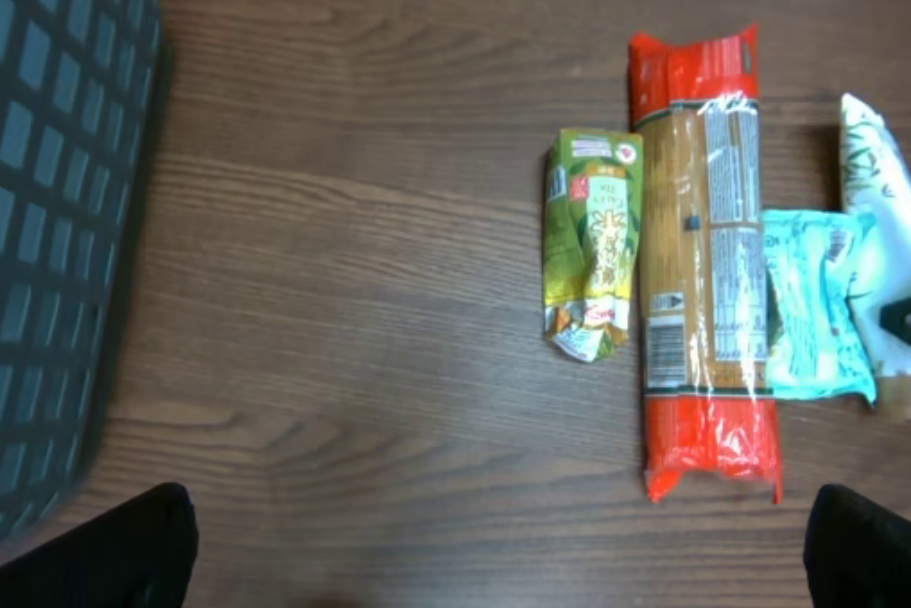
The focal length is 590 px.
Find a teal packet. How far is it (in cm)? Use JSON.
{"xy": [818, 357], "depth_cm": 36.3}
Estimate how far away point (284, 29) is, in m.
0.41
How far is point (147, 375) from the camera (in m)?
0.37
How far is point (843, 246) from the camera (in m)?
0.37
